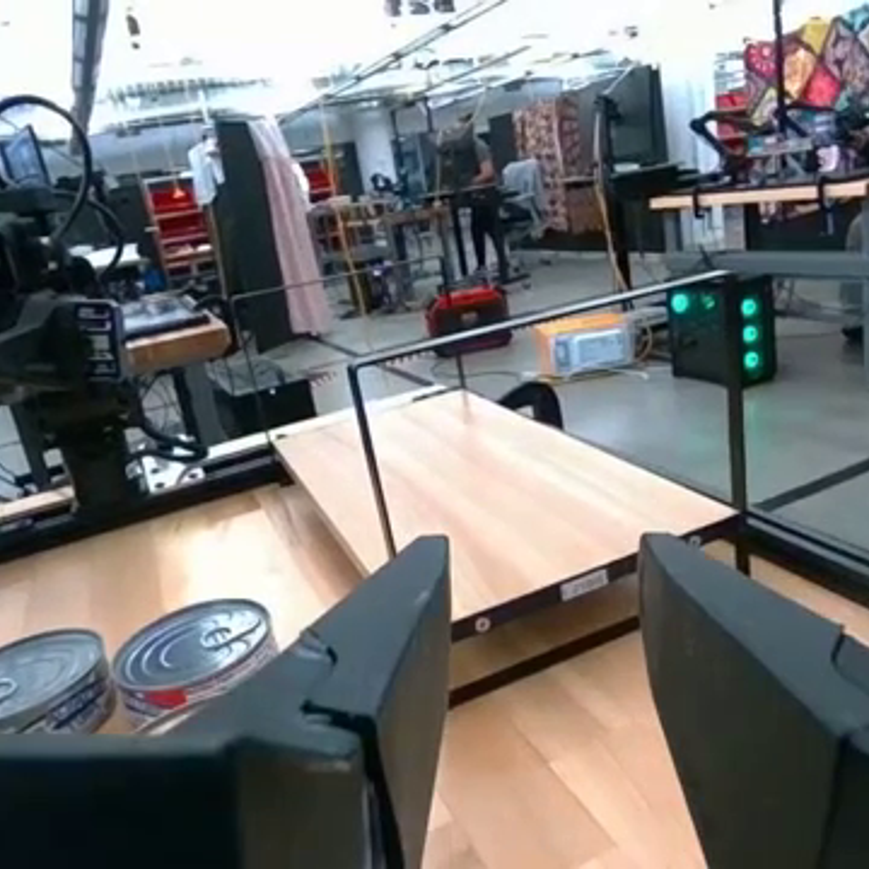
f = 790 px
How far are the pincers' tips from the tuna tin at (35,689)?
40.2 cm
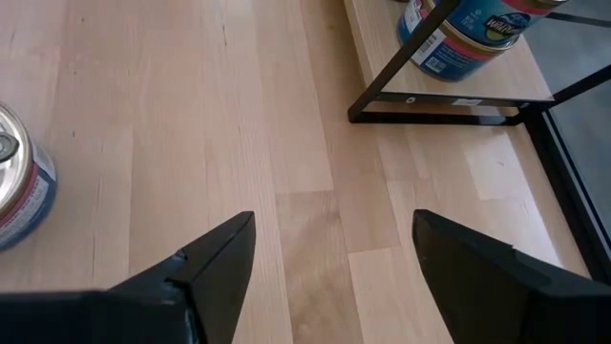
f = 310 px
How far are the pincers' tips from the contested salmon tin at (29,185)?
15.1 cm
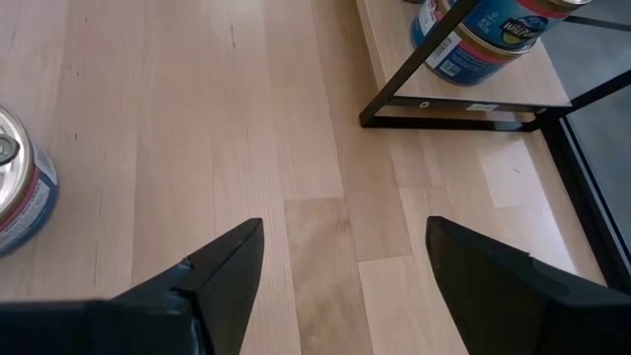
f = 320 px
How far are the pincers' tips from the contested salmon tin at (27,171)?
15.2 cm
